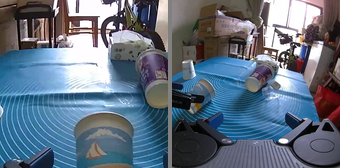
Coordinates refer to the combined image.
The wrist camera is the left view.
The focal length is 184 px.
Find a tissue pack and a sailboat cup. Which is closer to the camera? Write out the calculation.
Tissue pack: pixel (129, 48), depth ≈ 51.5 cm
Sailboat cup: pixel (106, 155), depth ≈ 15.3 cm
Compare the depths: 15.3 < 51.5
Answer: sailboat cup
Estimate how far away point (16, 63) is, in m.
0.483
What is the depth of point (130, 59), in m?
0.535
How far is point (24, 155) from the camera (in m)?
0.217
